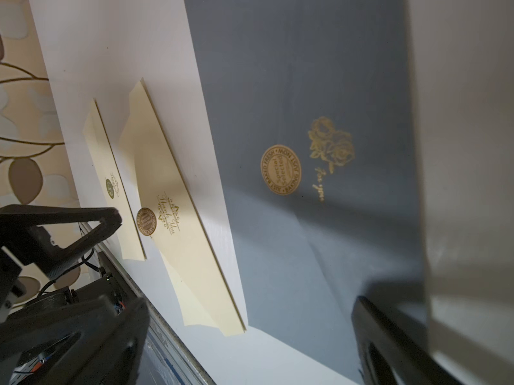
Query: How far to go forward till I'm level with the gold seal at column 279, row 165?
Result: 0.047 m.
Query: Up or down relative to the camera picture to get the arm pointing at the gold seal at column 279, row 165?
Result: Up.
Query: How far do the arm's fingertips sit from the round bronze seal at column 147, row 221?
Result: 0.207 m.
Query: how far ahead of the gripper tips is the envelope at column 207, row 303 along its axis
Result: 0.078 m.
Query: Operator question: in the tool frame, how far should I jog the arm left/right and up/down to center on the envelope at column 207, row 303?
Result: 0.040 m left, 0.099 m down.
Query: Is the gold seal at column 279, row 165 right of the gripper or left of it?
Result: Right.
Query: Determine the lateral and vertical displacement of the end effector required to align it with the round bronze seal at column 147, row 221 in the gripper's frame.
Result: 0.124 m left, 0.062 m down.
